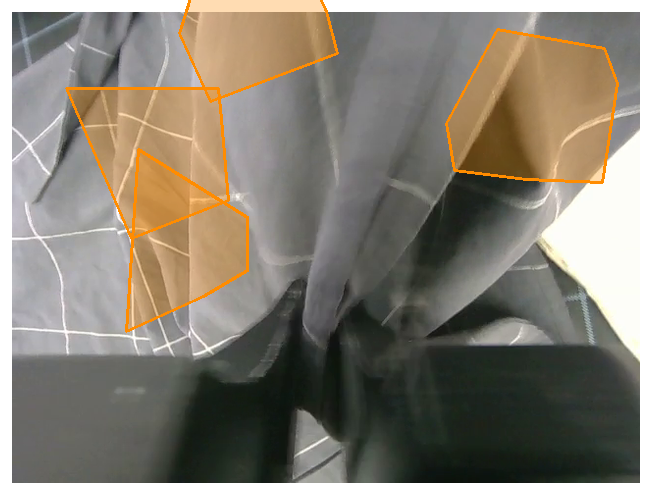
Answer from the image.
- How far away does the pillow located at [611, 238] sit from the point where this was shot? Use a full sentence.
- From where the picture was taken, the pillow located at [611, 238] is about 0.177 metres away.
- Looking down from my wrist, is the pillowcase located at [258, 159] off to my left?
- yes
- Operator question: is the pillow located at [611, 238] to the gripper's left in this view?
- no
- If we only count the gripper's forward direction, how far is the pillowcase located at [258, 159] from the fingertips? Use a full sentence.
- The forward distance from the fingertips along the gripper's pointing direction to the pillowcase located at [258, 159] is 0.028 metres.
